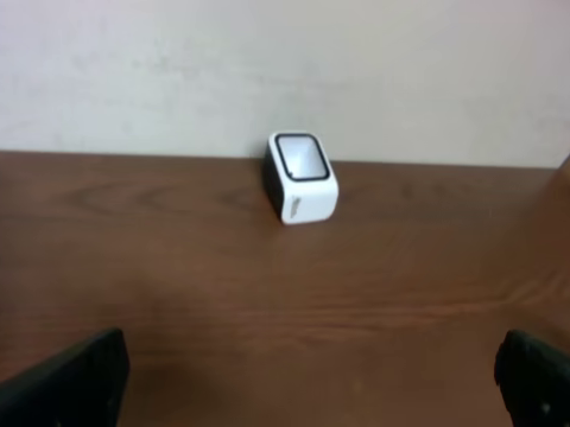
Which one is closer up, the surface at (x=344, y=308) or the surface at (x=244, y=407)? surface at (x=244, y=407)
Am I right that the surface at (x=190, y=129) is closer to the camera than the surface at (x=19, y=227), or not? No
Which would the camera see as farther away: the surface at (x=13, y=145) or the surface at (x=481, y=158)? surface at (x=481, y=158)
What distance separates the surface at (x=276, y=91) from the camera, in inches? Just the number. 23
